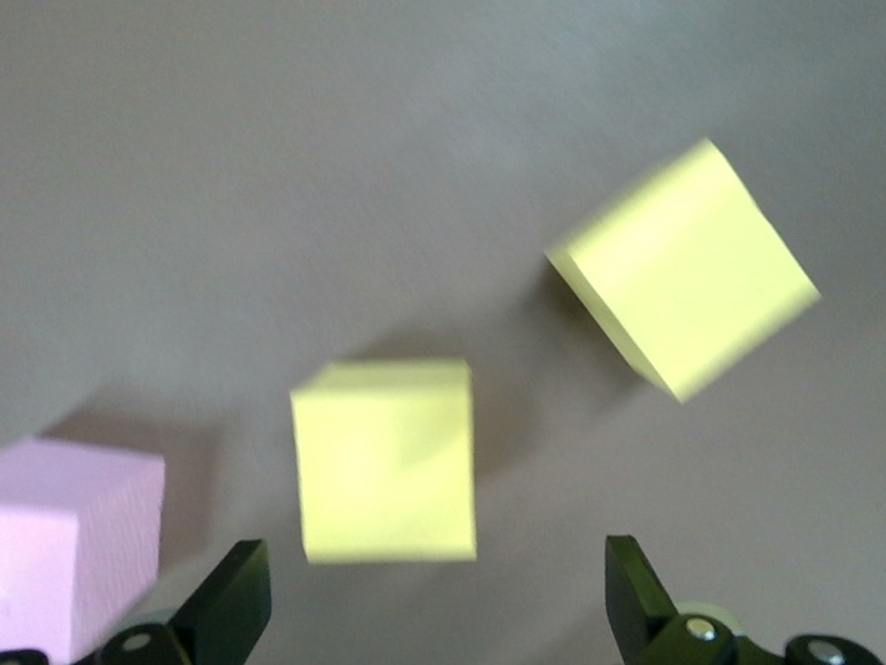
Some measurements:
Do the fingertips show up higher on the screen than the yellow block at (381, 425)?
no

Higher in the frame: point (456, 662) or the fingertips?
the fingertips

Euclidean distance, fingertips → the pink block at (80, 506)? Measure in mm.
~141 millimeters

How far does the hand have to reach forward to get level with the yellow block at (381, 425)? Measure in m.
~0.035 meters

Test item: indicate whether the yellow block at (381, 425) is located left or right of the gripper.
left

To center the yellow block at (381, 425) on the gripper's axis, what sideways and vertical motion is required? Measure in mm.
21 millimeters left and 26 millimeters up

